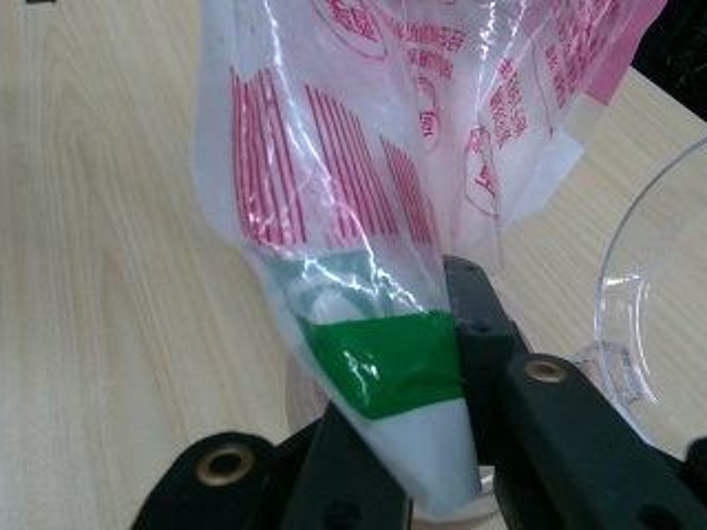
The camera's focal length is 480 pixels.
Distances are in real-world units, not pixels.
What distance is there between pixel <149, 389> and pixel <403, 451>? About 18.3 centimetres apart.
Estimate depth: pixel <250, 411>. 21.6 centimetres, roughly.
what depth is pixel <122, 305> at 24.1 centimetres from the camera.
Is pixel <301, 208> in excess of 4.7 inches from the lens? Nope.
